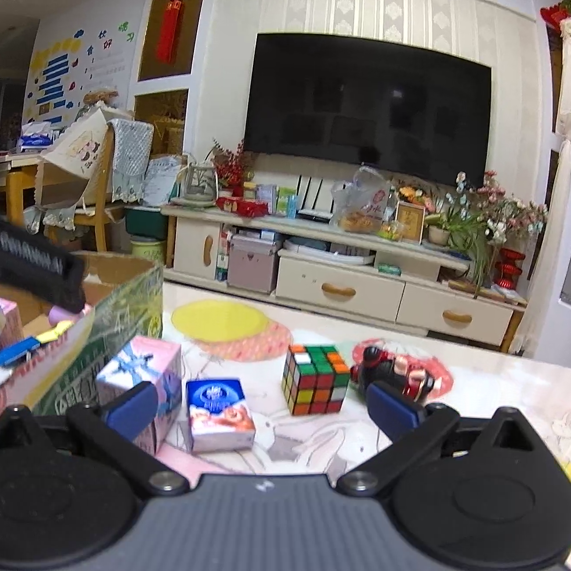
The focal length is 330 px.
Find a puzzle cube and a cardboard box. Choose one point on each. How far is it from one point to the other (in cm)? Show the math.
Puzzle cube: pixel (315, 375), depth ≈ 28.0 cm
Cardboard box: pixel (52, 383), depth ≈ 17.8 cm
Offset across the image ≈ 18.6 cm
Depth offset = 28.0 - 17.8 = 10.2 cm
Total distance = sqrt(offset across the image^2 + depth offset^2) = sqrt(18.6^2 + 10.2^2) = 21.2 cm
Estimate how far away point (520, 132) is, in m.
1.027
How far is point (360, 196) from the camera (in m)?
1.217
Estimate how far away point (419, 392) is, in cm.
29.4
